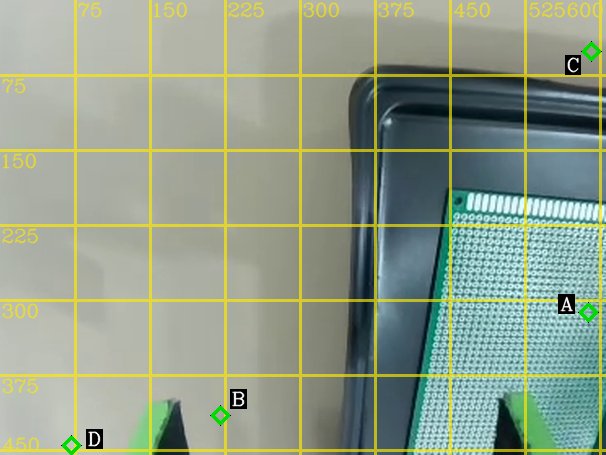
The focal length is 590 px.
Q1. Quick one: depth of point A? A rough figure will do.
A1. 8 inches

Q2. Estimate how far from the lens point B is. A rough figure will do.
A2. 8 inches

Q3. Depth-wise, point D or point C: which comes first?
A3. point C

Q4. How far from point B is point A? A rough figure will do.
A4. 5 inches

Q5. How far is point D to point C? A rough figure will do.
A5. 9 inches

